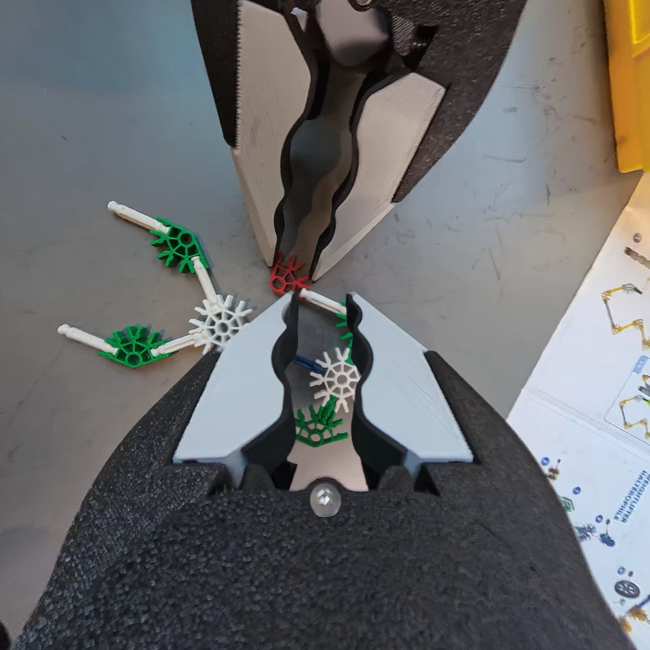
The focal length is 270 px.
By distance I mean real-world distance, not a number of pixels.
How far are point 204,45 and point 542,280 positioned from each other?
0.219m

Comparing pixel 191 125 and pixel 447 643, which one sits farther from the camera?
pixel 191 125

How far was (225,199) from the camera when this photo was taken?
15.9cm

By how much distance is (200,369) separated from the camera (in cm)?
8.7

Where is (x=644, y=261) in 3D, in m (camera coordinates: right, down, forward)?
(0.224, -0.045, 0.191)

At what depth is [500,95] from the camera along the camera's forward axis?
169 millimetres

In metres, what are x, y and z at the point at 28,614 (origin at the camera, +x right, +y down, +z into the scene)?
(-0.189, 0.185, 0.174)

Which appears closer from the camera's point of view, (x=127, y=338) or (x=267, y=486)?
(x=267, y=486)

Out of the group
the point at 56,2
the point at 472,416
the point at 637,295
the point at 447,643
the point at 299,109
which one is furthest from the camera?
the point at 637,295

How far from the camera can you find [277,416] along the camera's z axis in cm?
7.2

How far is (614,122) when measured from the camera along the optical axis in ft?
0.578

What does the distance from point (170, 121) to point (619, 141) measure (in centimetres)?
27.7

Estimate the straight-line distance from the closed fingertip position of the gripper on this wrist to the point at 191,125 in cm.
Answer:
12.3

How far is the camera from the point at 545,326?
7.46 inches

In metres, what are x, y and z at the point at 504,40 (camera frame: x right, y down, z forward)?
(0.053, -0.084, 0.081)

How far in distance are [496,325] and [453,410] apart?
0.461 feet

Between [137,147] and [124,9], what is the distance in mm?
68

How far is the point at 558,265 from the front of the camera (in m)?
0.186

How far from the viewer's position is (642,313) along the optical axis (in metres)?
0.195

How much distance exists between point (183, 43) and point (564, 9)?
0.229 metres

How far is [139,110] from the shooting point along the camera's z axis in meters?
0.149

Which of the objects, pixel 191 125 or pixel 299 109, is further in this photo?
pixel 191 125

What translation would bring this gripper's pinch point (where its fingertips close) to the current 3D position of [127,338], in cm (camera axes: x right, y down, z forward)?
(-11.6, 2.2, 0.8)

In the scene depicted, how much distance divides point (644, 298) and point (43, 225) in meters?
0.387

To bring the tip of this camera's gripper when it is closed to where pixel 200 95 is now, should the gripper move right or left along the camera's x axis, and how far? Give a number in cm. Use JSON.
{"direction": "left", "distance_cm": 6.9}

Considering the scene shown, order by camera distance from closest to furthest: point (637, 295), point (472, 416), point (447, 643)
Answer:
point (447, 643) < point (472, 416) < point (637, 295)

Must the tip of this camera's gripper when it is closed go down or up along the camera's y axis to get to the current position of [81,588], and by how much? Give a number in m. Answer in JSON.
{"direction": "down", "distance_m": 0.057}
